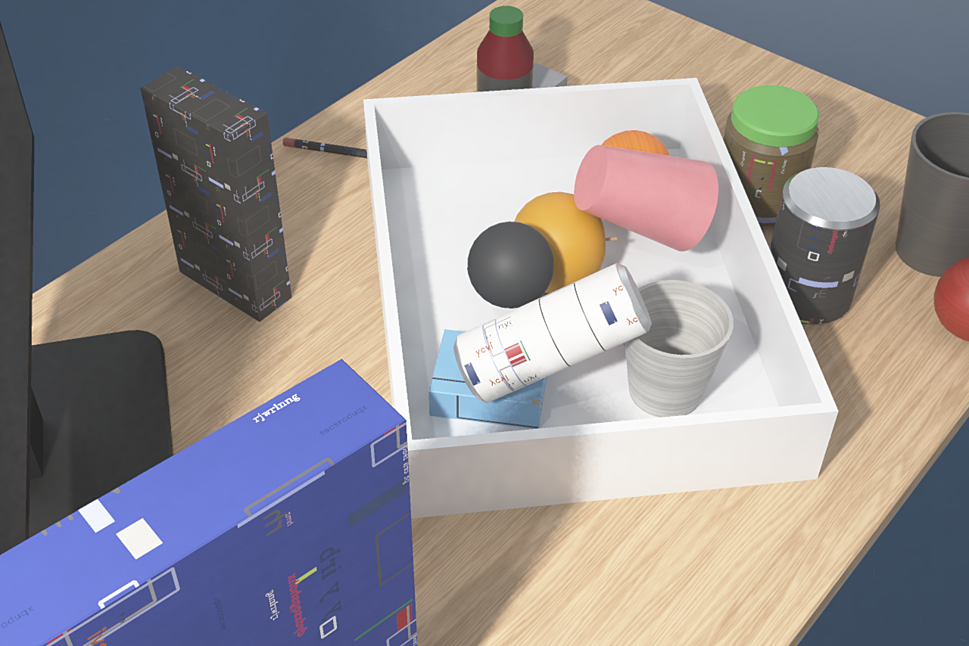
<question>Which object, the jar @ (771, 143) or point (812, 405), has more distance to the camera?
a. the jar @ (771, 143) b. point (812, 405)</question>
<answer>a.</answer>
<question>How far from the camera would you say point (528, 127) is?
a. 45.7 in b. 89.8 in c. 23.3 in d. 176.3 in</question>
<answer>a.</answer>
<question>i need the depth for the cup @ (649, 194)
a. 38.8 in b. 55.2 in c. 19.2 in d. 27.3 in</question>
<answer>a.</answer>
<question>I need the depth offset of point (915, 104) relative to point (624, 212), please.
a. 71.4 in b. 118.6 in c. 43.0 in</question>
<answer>a.</answer>
